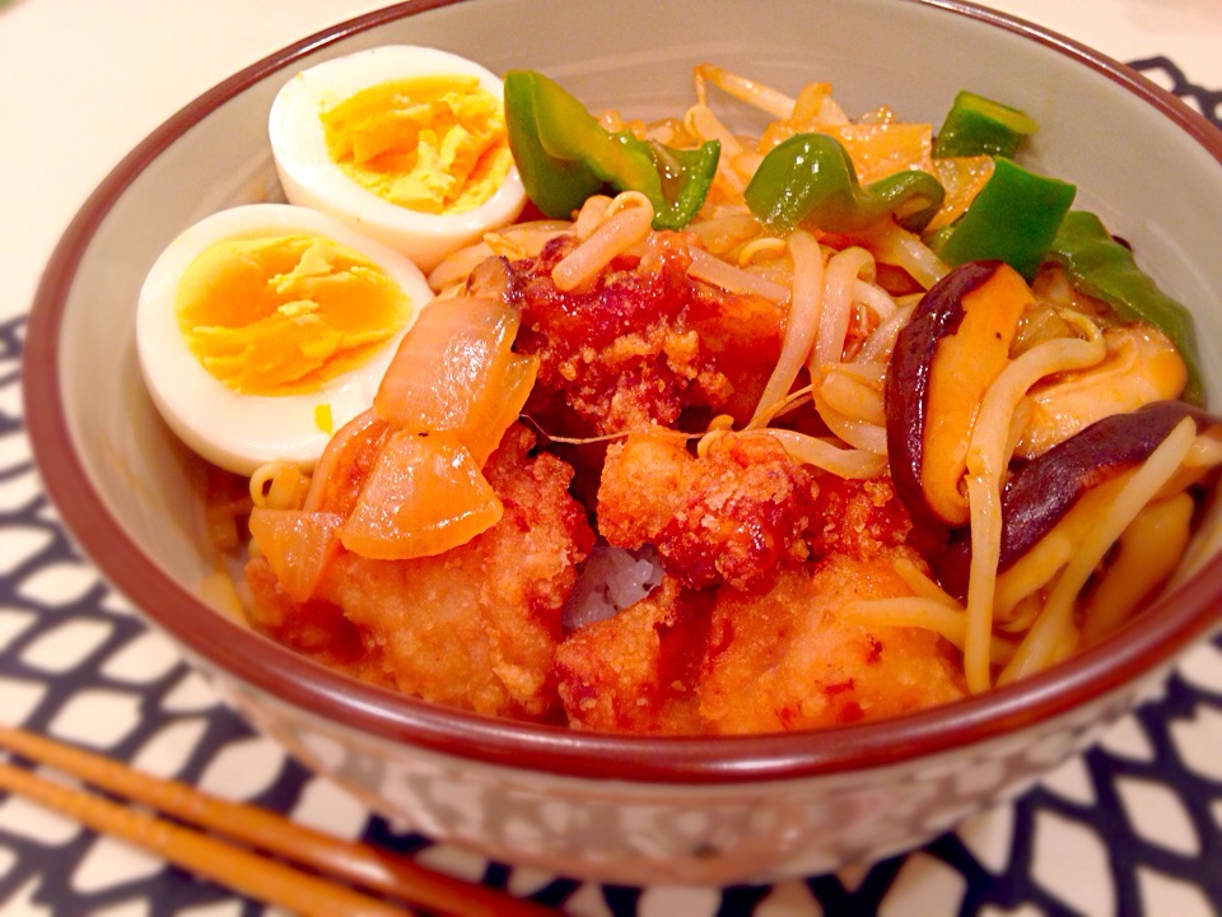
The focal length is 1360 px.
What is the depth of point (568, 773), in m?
0.148
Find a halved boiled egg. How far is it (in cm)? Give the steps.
Pixel: (271, 331)
Opposite edges: (154, 403), (401, 255)
Apparent size = sqrt((401 - 154)^2 + (403 - 255)^2) = 288 px
Physical size ≈ 4.6 cm
Depth = focal length * physical size / apparent size = 1360 * 4.6 / 288 = 21.7 cm
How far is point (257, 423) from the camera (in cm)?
21.6
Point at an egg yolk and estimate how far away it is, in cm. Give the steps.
Pixel: (284, 311)
Opposite edges: (177, 313), (409, 308)
Apparent size = sqrt((409 - 177)^2 + (313 - 308)^2) = 232 px
Physical size ≈ 3.8 cm
Depth = focal length * physical size / apparent size = 1360 * 3.8 / 232 = 22.3 cm
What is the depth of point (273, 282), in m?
0.222
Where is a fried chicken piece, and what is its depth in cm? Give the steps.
Pixel: (755, 659)
Opposite edges: (560, 674), (946, 643)
Apparent size = sqrt((946 - 560)^2 + (674 - 643)^2) = 387 px
Physical size ≈ 5.3 cm
Depth = focal length * physical size / apparent size = 1360 * 5.3 / 387 = 18.6 cm
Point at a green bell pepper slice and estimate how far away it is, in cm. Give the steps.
Pixel: (596, 157)
Opposite edges: (507, 119), (703, 200)
Apparent size = sqrt((703 - 507)^2 + (200 - 119)^2) = 212 px
Physical size ≈ 3.7 cm
Depth = focal length * physical size / apparent size = 1360 * 3.7 / 212 = 23.7 cm
